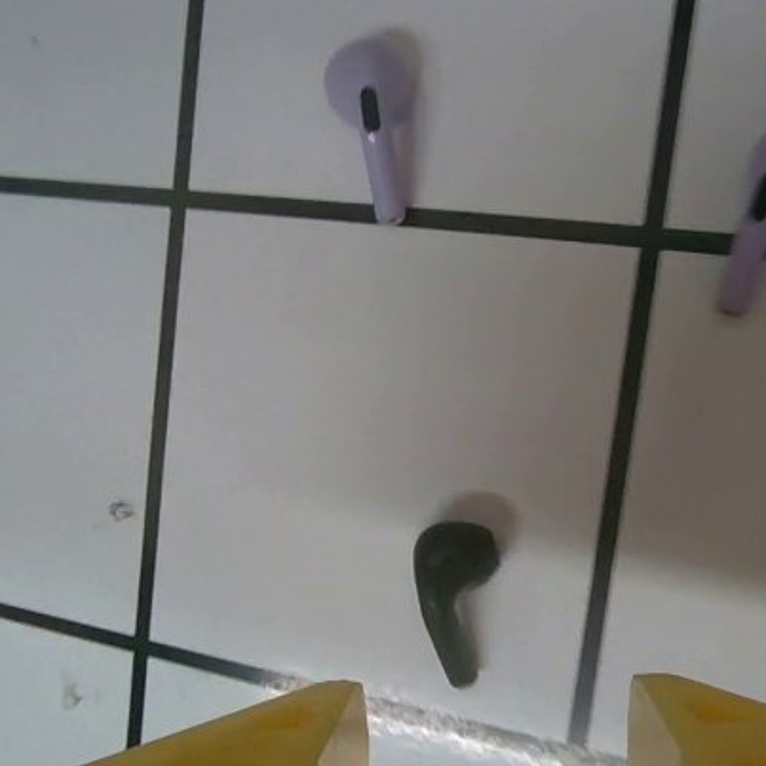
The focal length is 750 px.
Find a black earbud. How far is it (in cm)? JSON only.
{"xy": [453, 599], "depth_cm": 14.4}
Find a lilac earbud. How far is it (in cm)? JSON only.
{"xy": [371, 118], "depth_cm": 13.6}
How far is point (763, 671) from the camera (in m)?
0.136
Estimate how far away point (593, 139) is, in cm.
13.8
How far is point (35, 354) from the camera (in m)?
0.172
